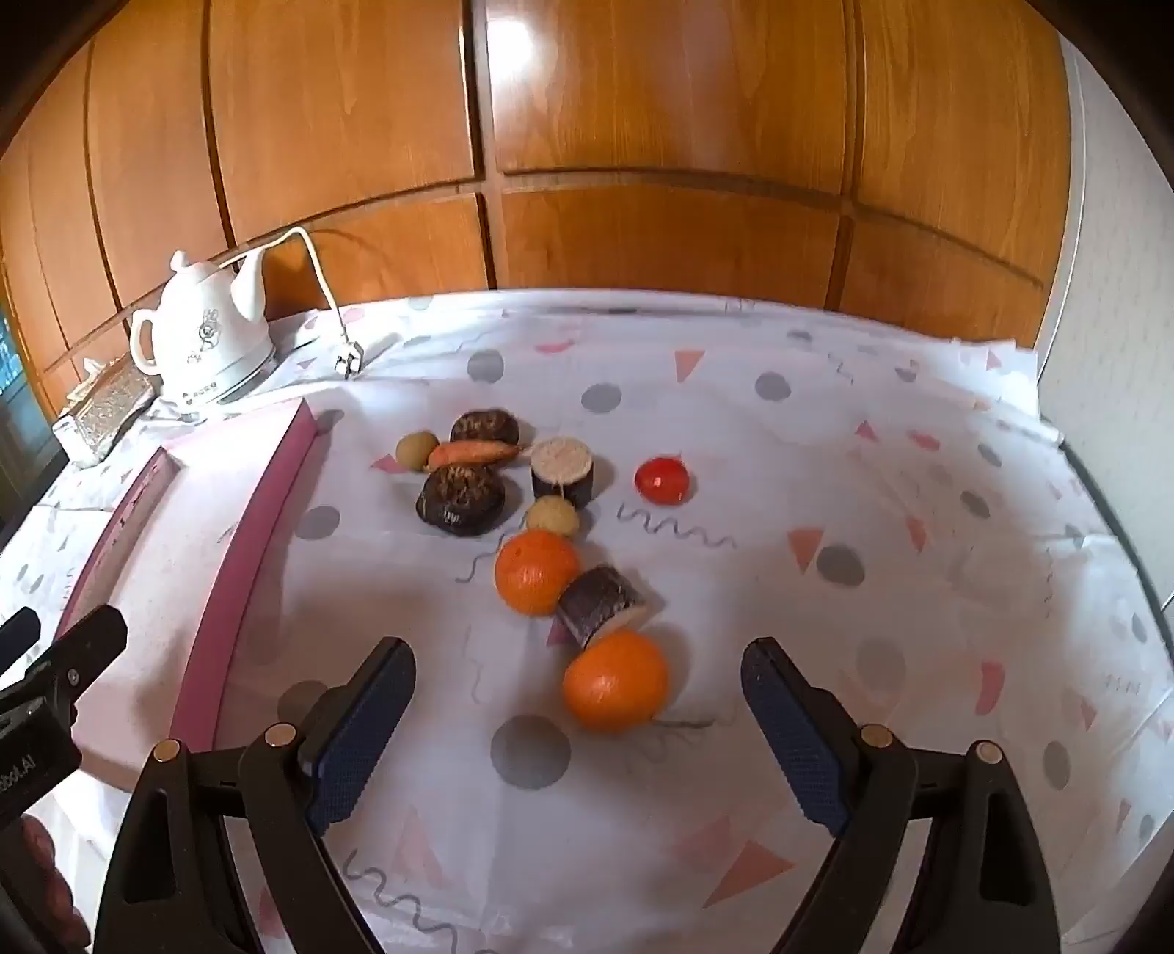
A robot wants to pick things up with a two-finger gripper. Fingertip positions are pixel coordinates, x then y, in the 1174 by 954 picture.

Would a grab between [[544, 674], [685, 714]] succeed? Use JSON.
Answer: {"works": true}

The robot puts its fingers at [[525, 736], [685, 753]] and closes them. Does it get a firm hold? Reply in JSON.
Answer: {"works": false, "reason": "slips"}

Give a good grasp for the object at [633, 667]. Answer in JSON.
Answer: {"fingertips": [[537, 685], [689, 705]]}

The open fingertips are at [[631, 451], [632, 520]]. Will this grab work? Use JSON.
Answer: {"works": false, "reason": "slips"}

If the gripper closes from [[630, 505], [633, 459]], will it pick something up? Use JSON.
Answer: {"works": false, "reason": "slips"}

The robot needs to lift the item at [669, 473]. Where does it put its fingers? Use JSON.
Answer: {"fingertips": [[667, 524], [669, 454]]}

